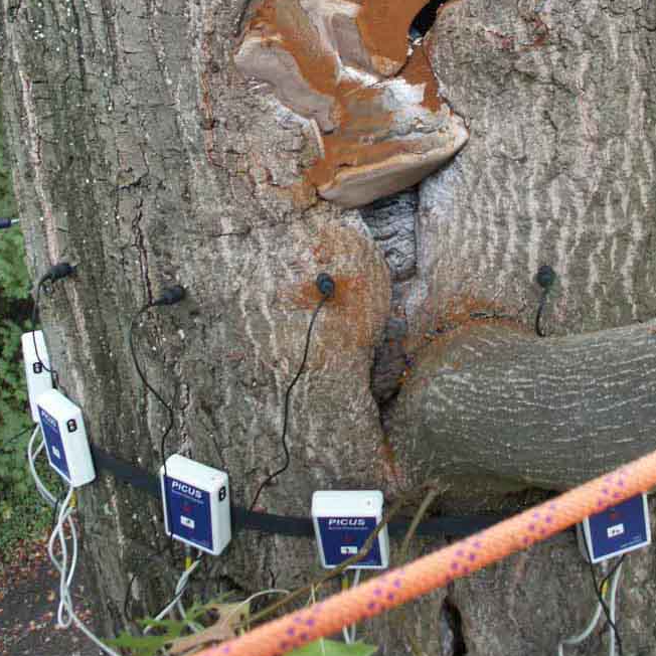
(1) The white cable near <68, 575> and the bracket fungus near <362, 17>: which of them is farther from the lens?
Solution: white cable
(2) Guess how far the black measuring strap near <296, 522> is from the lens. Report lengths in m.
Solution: 1.3
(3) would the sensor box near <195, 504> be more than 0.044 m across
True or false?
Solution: true
